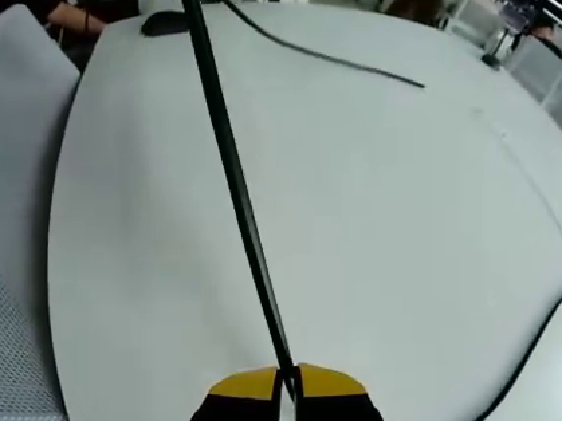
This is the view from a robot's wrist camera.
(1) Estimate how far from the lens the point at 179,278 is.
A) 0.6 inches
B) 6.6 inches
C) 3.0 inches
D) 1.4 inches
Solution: B
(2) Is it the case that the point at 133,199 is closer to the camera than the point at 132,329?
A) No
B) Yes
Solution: A
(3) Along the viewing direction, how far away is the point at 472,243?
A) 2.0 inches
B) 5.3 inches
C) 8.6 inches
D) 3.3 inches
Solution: C
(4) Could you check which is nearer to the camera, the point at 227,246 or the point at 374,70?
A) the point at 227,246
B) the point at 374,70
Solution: A
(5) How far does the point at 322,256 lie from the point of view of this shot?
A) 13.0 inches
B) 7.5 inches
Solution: B
